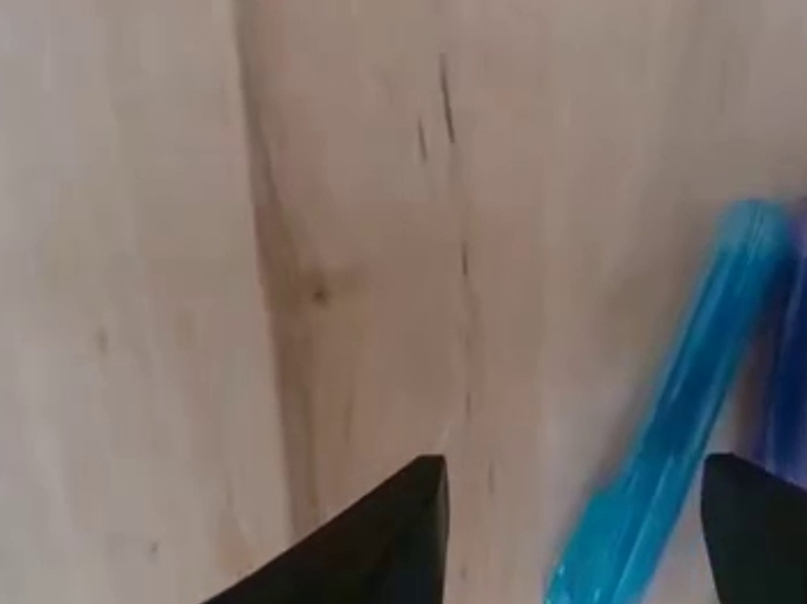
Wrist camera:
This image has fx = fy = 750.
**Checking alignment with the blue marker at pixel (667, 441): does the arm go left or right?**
From what I can see, right.

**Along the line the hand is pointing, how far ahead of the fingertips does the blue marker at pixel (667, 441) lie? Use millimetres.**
About 15 mm, forward only.

